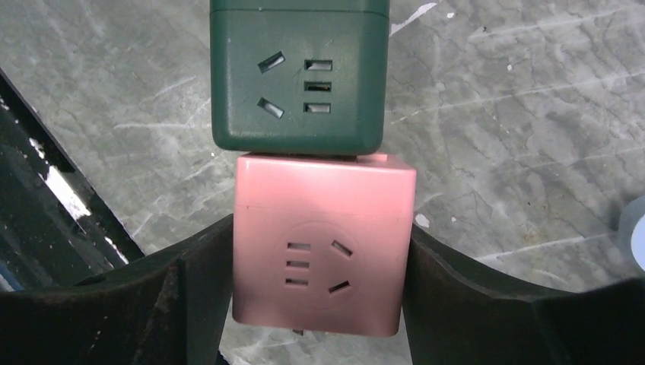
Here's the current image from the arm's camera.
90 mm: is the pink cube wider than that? nope
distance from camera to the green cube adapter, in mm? around 95 mm
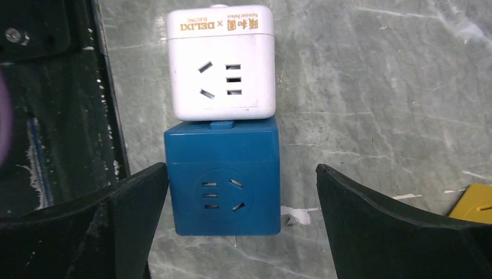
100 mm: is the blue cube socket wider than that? nope
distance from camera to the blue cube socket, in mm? around 126 mm
